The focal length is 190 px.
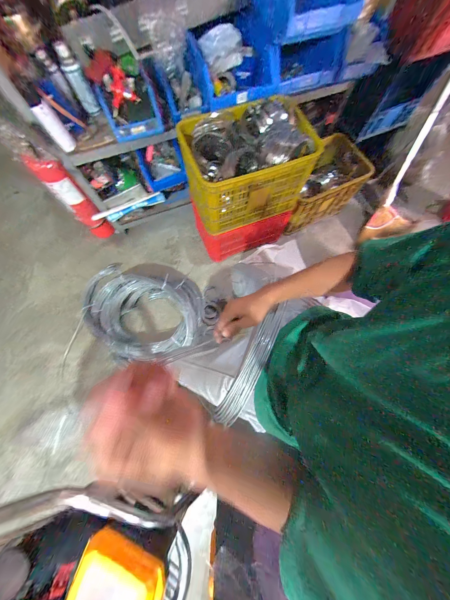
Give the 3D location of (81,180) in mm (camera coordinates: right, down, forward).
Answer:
(-715, -594, 967)

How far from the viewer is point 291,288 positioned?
0.425 metres

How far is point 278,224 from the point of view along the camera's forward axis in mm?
1294

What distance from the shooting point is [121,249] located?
4.719 ft

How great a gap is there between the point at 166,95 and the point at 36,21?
1.435ft

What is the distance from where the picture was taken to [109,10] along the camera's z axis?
669 mm

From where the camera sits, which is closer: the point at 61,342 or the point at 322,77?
the point at 322,77

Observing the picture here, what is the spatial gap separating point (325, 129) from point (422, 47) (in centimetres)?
46.8

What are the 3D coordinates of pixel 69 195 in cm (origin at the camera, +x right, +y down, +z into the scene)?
(-82.6, -55.6, 102.6)

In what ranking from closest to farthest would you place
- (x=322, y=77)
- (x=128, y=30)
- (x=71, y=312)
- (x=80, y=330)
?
1. (x=128, y=30)
2. (x=322, y=77)
3. (x=80, y=330)
4. (x=71, y=312)

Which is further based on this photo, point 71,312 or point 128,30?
point 71,312

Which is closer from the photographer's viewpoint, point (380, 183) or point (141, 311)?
point (141, 311)

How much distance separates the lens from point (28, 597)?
0.540m

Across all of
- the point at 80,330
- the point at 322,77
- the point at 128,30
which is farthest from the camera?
the point at 80,330

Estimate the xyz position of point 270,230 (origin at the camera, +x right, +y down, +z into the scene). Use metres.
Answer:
(0.309, -0.477, 1.325)

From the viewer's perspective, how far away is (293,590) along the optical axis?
20.7cm

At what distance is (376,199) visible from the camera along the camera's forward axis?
1.450 metres

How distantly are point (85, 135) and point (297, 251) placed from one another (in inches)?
47.99

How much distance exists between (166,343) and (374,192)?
5.960ft

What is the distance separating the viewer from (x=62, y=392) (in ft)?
3.529

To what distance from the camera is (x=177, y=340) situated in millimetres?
1123

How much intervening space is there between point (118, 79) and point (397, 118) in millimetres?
1512

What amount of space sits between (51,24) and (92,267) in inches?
43.71
